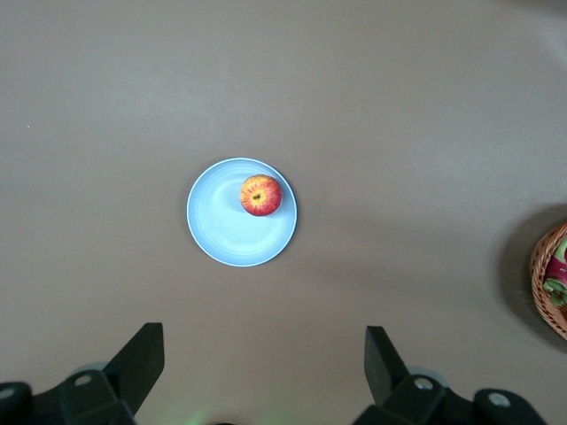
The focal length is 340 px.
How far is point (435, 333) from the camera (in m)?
0.682
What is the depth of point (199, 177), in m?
0.617
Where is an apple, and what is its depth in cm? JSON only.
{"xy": [260, 190], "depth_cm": 58.1}
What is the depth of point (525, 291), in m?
0.667
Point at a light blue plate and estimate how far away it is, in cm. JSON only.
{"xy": [241, 239], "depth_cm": 65.0}
